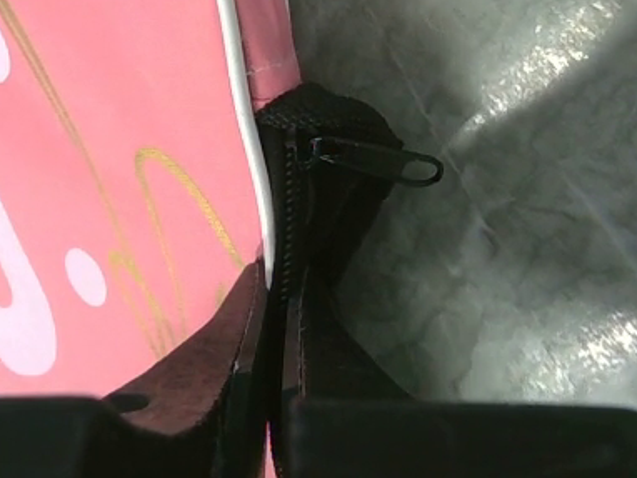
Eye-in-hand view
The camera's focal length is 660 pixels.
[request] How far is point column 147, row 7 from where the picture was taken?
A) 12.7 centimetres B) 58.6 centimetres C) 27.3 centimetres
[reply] A)
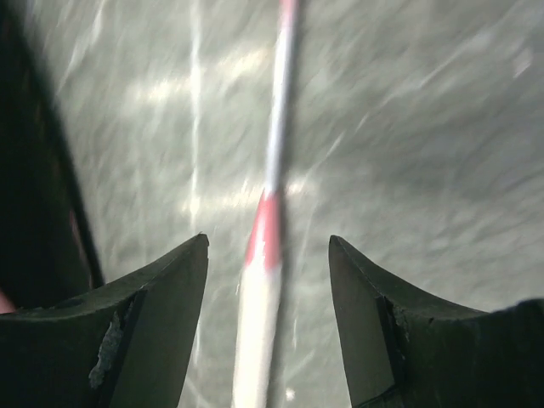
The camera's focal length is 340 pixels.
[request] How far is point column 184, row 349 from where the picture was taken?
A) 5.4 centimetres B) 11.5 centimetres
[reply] B)
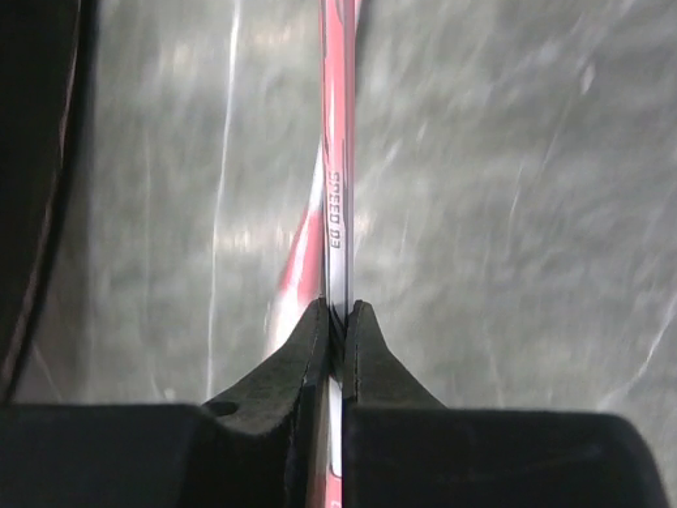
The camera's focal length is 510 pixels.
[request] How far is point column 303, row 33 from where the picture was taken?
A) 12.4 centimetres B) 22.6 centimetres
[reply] B)
